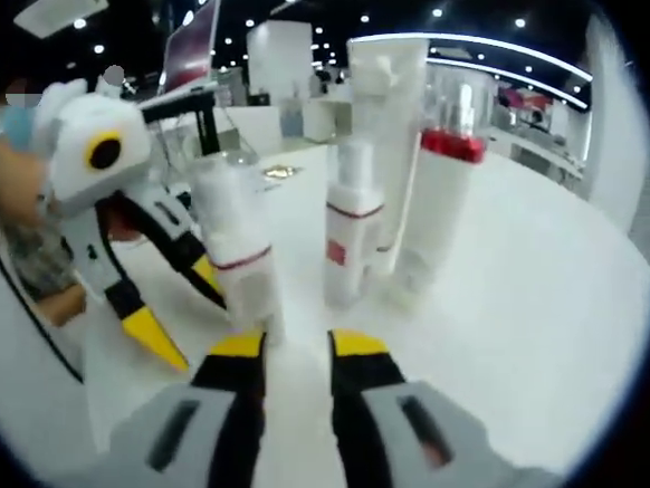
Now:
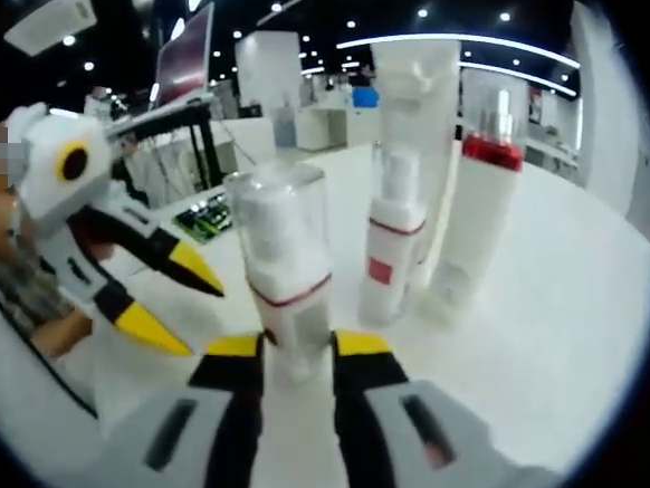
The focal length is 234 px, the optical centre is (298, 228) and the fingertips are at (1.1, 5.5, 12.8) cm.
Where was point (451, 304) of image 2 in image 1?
[411, 290]
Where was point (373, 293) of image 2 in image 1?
[334, 275]
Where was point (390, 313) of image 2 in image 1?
[350, 294]
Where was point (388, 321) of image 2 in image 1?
[349, 302]
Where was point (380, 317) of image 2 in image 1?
[342, 299]
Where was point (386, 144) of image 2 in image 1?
[354, 135]
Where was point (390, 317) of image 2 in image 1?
[350, 299]
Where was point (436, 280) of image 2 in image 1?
[398, 268]
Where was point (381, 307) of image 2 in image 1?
[342, 289]
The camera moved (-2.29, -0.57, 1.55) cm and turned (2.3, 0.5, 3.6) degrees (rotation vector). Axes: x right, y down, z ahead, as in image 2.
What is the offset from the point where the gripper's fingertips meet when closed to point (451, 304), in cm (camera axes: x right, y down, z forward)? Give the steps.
Same point in image 1: (411, 290)
Lens distortion: too large to triangulate
Depth by eye: about 12.9 cm
Right of the camera: about 10.5 cm
Down from the camera: about 5.2 cm
From the fingertips = (right, down, depth) - fingertips = (10.5, 5.2, 12.9) - (1.1, 5.5, 12.8) = (9.4, -0.3, 0.1) cm
Would the fingertips close on that exact spot? no
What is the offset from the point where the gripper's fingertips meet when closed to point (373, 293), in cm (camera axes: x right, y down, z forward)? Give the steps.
Same point in image 1: (334, 275)
Lens distortion: too large to triangulate
Depth by eye: about 13.9 cm
Right of the camera: about 4.8 cm
Down from the camera: about 4.1 cm
From the fingertips = (right, down, depth) - fingertips = (4.8, 4.1, 13.9) - (1.1, 5.5, 12.8) = (3.7, -1.4, 1.1) cm
Would the fingertips close on that exact spot? maybe
